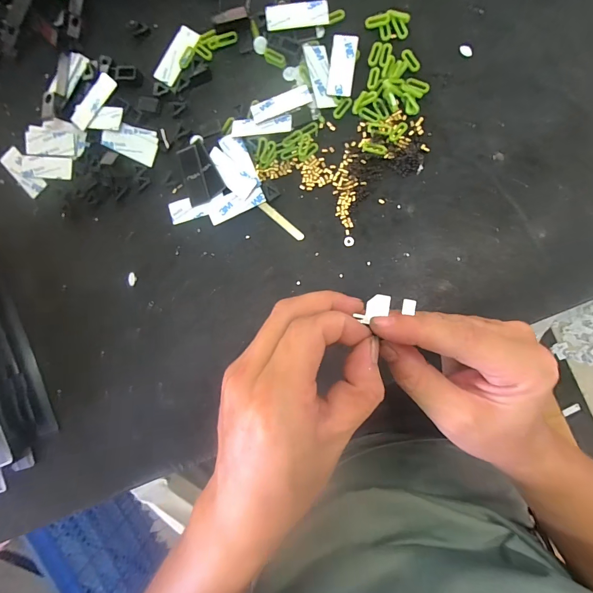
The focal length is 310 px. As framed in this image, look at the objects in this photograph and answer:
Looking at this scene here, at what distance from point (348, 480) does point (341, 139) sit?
0.33m

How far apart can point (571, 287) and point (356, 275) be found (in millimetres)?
168

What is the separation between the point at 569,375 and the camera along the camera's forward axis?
3.039ft

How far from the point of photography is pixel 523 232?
0.25 metres

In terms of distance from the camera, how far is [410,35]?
0.26m

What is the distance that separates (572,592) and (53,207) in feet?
1.62

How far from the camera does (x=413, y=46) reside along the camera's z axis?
0.842 ft

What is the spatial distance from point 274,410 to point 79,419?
257mm

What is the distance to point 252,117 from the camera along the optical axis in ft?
0.88

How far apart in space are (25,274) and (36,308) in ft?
0.11

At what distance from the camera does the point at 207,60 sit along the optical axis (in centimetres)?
27.4

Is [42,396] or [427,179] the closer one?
[427,179]

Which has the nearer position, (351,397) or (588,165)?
(351,397)

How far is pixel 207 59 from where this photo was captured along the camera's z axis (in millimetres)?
274

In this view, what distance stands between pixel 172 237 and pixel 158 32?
0.606ft

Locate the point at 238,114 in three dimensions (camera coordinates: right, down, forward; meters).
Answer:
(-0.051, -0.159, 0.272)

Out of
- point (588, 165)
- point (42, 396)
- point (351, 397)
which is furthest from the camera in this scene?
point (42, 396)

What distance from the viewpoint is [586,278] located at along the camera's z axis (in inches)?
9.67

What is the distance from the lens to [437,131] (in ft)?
0.84

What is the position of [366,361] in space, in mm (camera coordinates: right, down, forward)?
(40, 37, 176)

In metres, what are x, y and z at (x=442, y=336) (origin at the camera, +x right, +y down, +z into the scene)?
(0.079, 0.022, 0.168)

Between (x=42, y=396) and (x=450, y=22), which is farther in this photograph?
(x=42, y=396)

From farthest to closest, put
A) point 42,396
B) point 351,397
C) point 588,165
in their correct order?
point 42,396
point 588,165
point 351,397
